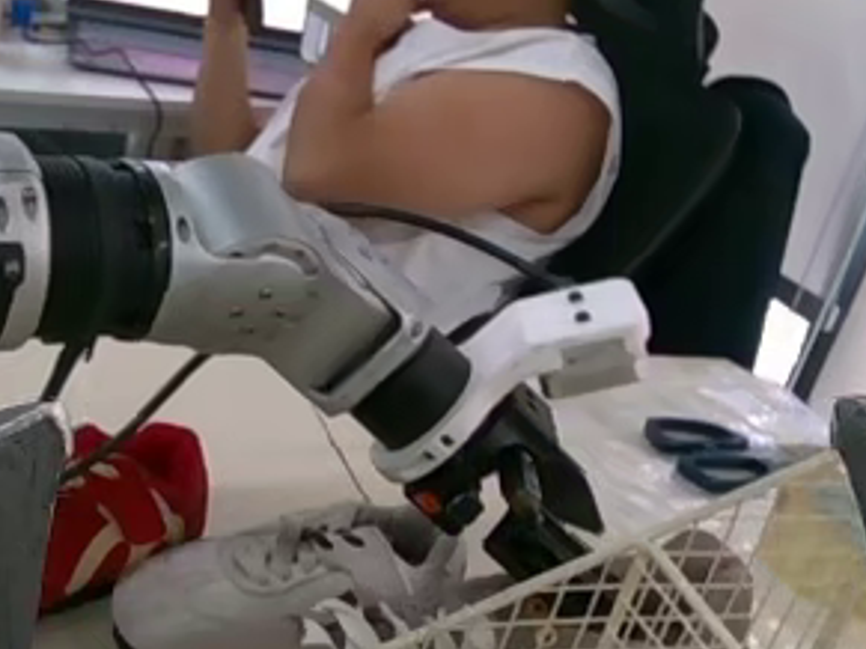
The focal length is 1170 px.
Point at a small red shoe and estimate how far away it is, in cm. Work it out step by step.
Location: (132, 504)
Endpoints: (86, 468), (142, 560)
Size in pixels = √((142 - 86)² + (560 - 468)²) = 108 px
Actual size ≈ 4.8 cm
Distance = focal length · actual size / size in pixels = 1170 · 4.8 / 108 = 52.0 cm
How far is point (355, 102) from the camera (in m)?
1.100
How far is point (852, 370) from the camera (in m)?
1.114
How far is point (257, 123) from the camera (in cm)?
132.7
